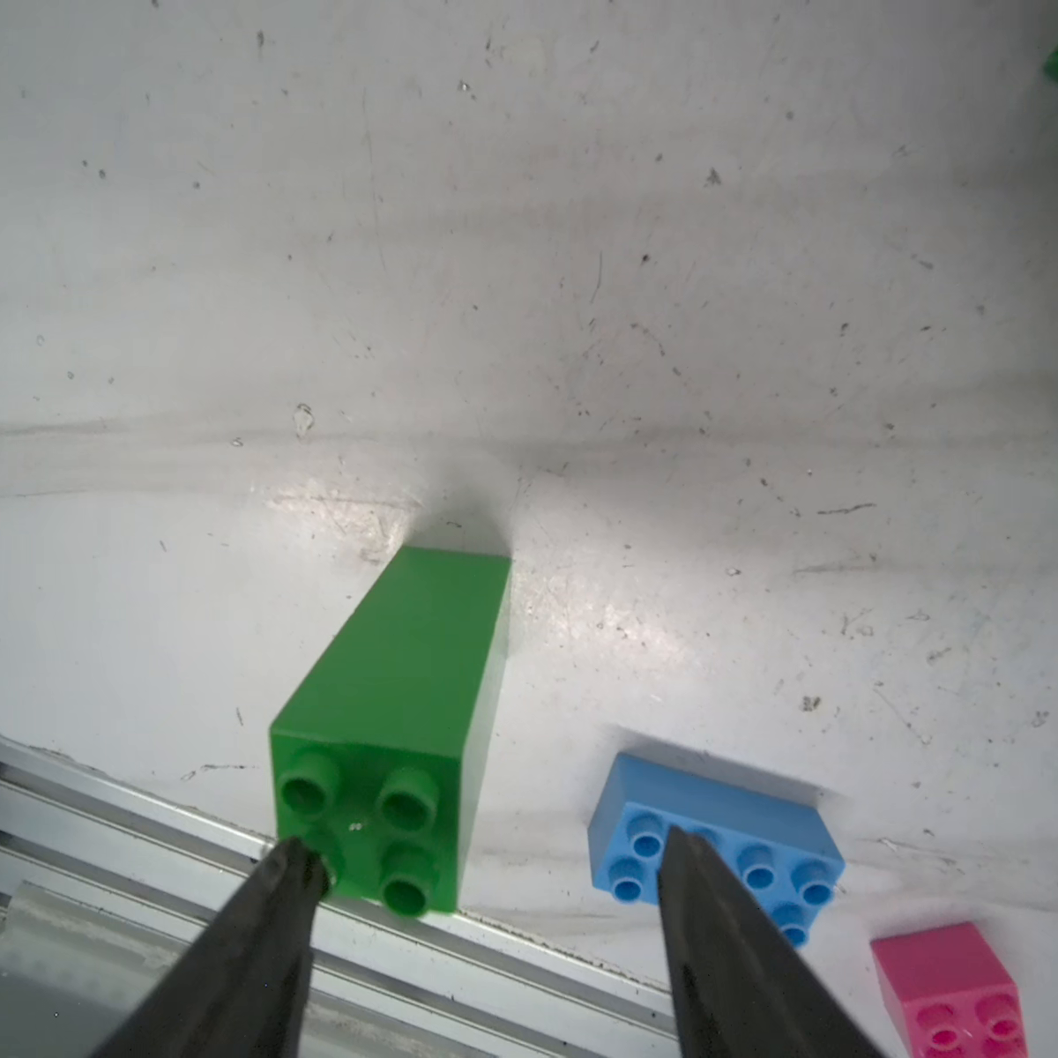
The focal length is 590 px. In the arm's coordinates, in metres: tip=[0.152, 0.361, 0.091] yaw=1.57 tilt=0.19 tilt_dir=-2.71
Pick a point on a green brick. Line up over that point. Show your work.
Green brick: at (383, 725)
Going straight down, the gripper lands at: (518, 634)
Error right in the picture ≈ -0.018 m
Error up in the picture ≈ 0.020 m, after correcting for the viewing angle (in raw pixels, the point is below the landing spot)
Picture right, in the arm's axes = (cos(yaw), sin(yaw)) = (cos(1.57), sin(1.57)) = (0.001, 1.000)
Picture up, in the arm's axes = (-sin(yaw), cos(yaw)) = (-1.000, 0.001)
Move = error right × picture right + error up × picture up = -0.018 × (0.001, 1.000) + 0.020 × (-1.000, 0.001) = (-0.020, -0.018) m
Target = tip + move = (0.152, 0.361) + (-0.020, -0.018) = (0.132, 0.343) m
Distance to move = √((-0.020)² + (-0.018)²) = 0.027 m
Already lined up (within 0.02 m)? 0.027 ≥ 0.02, so no
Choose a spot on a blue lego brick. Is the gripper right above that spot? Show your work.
Blue lego brick: at (771, 839)
Going straight down, the gripper lands at: (518, 634)
Error right in the picture ≈ 0.072 m
Error up in the picture ≈ -0.048 m
Picture right, in the arm's axes = (cos(yaw), sin(yaw)) = (cos(1.57), sin(1.57)) = (0.001, 1.000)
Picture up, in the arm's axes = (-sin(yaw), cos(yaw)) = (-1.000, 0.001)
Move = error right × picture right + error up × picture up = 0.072 × (0.001, 1.000) + (-0.048) × (-1.000, 0.001) = (0.048, 0.072) m
Target = tip + move = (0.152, 0.361) + (0.048, 0.072) = (0.200, 0.433) m
Distance to move = √(0.048² + 0.072²) = 0.087 m
Lined up (within 0.02 m)? 0.087 ≥ 0.02, so no
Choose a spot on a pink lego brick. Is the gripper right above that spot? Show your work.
Pink lego brick: at (953, 1001)
Going straight down, the gripper lands at: (518, 634)
Error right in the picture ≈ 0.132 m
Error up in the picture ≈ -0.099 m
Picture right, in the arm's axes = (cos(yaw), sin(yaw)) = (cos(1.57), sin(1.57)) = (0.001, 1.000)
Picture up, in the arm's axes = (-sin(yaw), cos(yaw)) = (-1.000, 0.001)
Move = error right × picture right + error up × picture up = 0.132 × (0.001, 1.000) + (-0.099) × (-1.000, 0.001) = (0.099, 0.132) m
Target = tip + move = (0.152, 0.361) + (0.099, 0.132) = (0.251, 0.493) m
Distance to move = √(0.099² + 0.132²) = 0.165 m
Lined up (within 0.02 m)? 0.165 ≥ 0.02, so no
